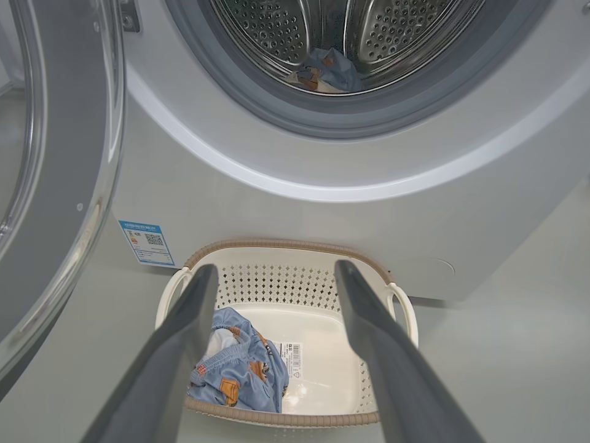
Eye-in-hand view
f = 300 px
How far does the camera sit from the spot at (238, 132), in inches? 13.6 in
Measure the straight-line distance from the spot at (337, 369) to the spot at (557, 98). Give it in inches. 16.7 in
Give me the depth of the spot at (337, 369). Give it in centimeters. 46.1 cm
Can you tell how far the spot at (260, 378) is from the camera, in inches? 14.7 in
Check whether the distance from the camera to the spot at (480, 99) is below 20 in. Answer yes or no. yes
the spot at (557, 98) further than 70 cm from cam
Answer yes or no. no
